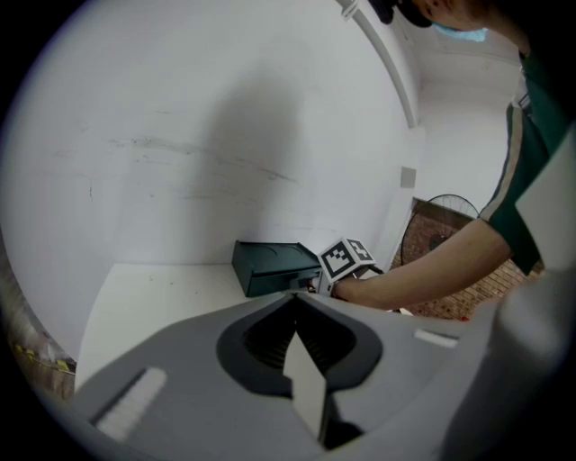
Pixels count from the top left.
the point at [329, 257] / the point at [248, 133] distance (inches) = 13.6
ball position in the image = ball not visible
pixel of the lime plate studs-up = lime plate studs-up not found
box (x, y) = [270, 266]
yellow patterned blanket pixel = not found
